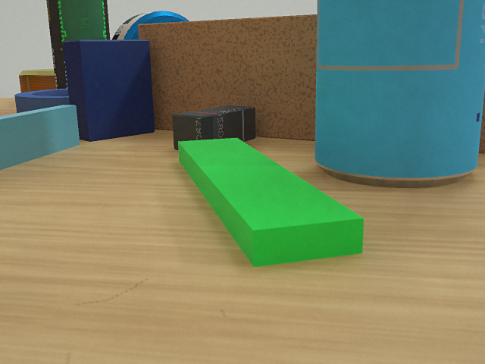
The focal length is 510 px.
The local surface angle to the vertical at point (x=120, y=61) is 0 degrees.
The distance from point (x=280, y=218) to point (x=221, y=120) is 0.15 metres.
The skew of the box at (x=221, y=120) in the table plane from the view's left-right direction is 55 degrees.
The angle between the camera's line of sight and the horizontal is 14 degrees.
